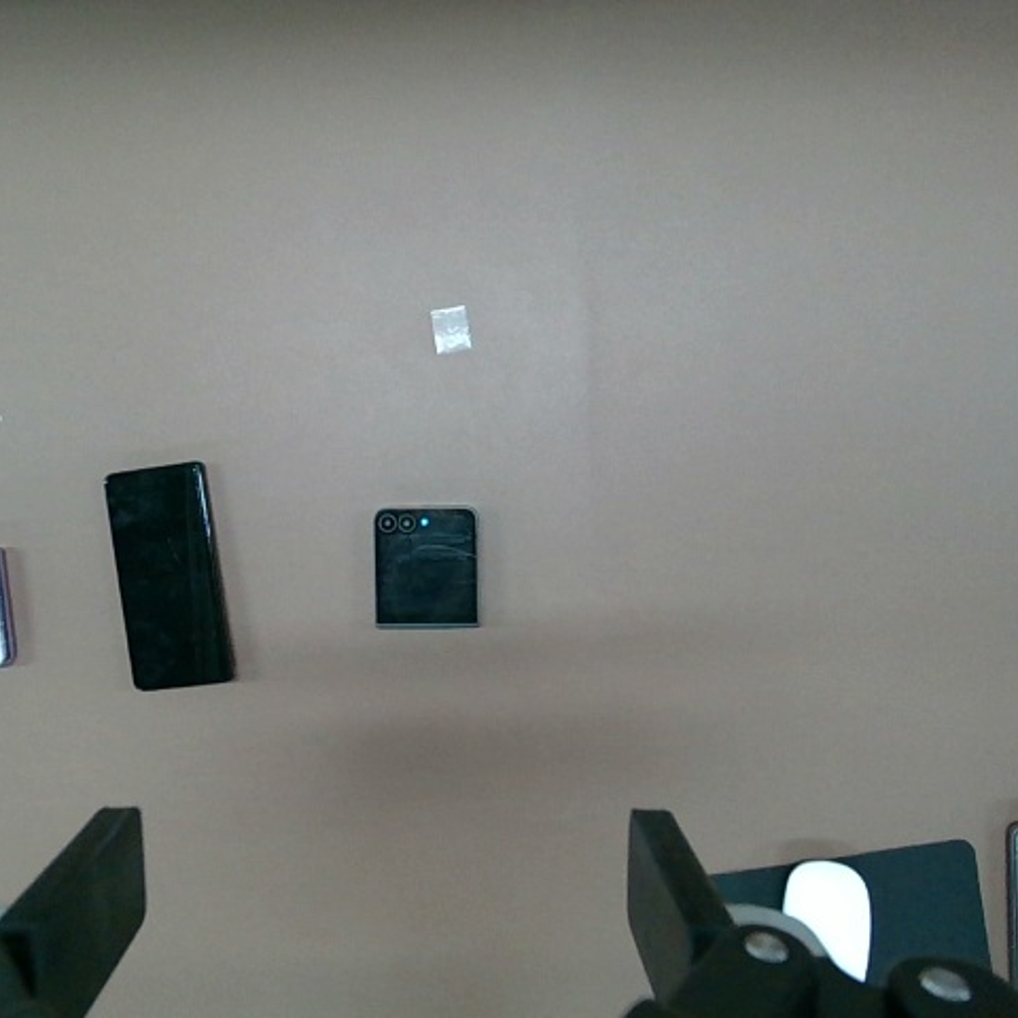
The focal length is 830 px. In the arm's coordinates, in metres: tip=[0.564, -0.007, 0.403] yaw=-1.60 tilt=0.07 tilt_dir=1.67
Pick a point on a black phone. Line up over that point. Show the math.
Black phone: at (427, 565)
Going straight down, the gripper lands at: (465, 551)
Offset right in the image ≈ -0.026 m
Offset up in the image ≈ -0.009 m
Image right, in the arm's axes = (cos(yaw), sin(yaw)) = (cos(-1.60), sin(-1.60)) = (-0.029, -1.000)
Image up, in the arm's axes = (-sin(yaw), cos(yaw)) = (1.000, -0.029)
Move = offset right * image right + offset up * image up = -0.026 * (-0.029, -1.000) + (-0.009) * (1.000, -0.029) = (-0.008, 0.026) m
Target = tip + move = (0.564, -0.007) + (-0.008, 0.026) = (0.556, 0.019) m
Length of the move = sqrt((-0.008)^2 + 0.026^2) = 0.027 m
Lined up before moving (within 0.02 m)? 0.027 >= 0.02, so no
